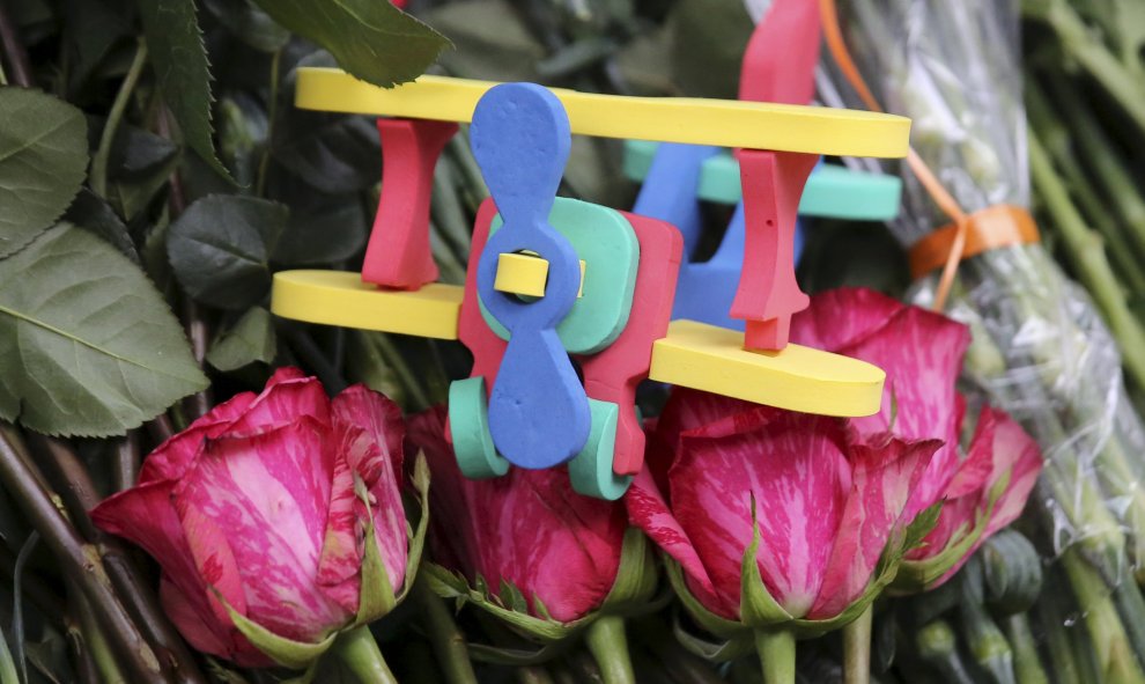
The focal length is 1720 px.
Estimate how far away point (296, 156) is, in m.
0.329
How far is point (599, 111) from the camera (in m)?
0.283
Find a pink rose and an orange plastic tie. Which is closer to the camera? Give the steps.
Pink rose: at (273, 516), depth ≈ 27.0 cm
Orange plastic tie: at (976, 237), depth ≈ 36.2 cm
Comparison: 27.0 < 36.2
Answer: pink rose
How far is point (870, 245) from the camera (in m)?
0.376
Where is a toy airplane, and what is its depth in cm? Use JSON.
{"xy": [581, 269], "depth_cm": 27.6}
